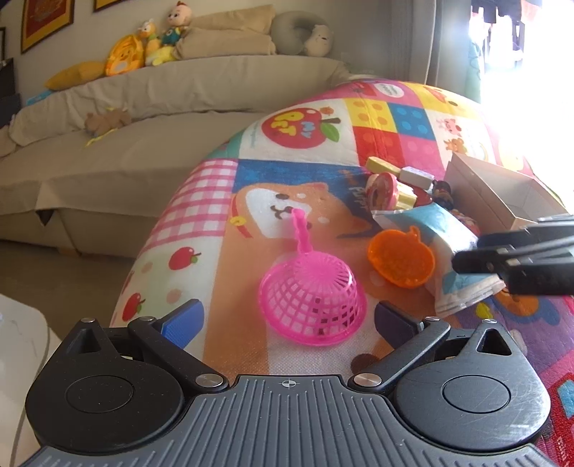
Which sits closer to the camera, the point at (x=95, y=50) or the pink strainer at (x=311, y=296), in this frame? The pink strainer at (x=311, y=296).
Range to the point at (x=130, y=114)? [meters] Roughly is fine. Approximately 1.10 m.
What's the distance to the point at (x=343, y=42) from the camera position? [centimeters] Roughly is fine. Approximately 110 cm.
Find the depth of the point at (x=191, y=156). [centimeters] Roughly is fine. Approximately 69 cm.
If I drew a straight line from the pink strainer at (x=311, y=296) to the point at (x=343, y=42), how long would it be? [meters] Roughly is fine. Approximately 1.42 m.
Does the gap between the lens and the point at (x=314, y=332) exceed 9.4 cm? Yes.
